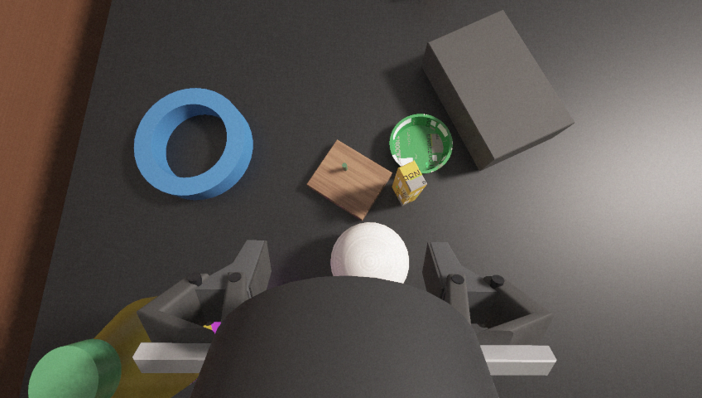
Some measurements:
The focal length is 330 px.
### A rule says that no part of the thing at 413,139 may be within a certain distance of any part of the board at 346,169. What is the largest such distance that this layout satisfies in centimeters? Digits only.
1

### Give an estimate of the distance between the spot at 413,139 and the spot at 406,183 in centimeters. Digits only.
9

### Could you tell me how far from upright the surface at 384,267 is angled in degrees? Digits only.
68

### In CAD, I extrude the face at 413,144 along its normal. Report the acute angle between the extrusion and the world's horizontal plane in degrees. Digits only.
90

